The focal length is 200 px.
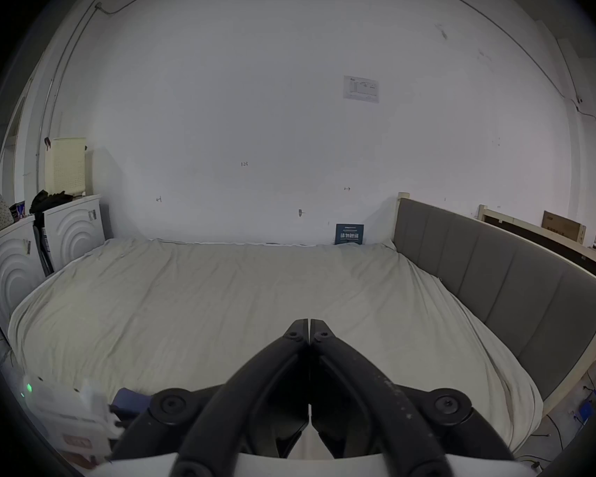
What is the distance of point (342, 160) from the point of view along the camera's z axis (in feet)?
3.532

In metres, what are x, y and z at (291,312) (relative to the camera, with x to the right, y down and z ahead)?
(-0.023, 0.220, 0.566)

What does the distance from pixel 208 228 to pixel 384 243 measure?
43.90 inches

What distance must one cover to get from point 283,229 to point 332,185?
39.3 centimetres

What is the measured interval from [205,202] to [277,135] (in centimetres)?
59.7

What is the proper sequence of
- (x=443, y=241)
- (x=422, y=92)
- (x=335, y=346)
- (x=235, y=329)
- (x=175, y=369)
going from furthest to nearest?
(x=422, y=92) → (x=443, y=241) → (x=235, y=329) → (x=175, y=369) → (x=335, y=346)

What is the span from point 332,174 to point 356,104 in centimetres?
46.4

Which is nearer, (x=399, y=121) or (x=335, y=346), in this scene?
(x=335, y=346)

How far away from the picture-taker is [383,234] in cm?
121.0

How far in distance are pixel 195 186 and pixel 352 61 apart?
49.51 inches

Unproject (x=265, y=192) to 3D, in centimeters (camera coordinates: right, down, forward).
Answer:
(-19.5, -26.7, 113.9)

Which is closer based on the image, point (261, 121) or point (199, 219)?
point (261, 121)

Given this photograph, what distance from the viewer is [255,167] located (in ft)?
3.585

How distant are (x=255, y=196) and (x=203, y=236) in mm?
447

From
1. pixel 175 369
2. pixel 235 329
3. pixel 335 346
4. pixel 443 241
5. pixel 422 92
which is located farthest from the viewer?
pixel 422 92

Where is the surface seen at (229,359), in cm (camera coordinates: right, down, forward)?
(-16.4, 28.2, 39.3)

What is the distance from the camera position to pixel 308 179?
1114mm

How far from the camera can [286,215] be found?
46.42 inches

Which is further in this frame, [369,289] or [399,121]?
[399,121]

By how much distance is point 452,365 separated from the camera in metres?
0.307

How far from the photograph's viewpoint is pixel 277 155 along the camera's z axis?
1071 millimetres

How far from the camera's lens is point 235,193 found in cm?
113.9

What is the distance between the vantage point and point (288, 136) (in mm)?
1037
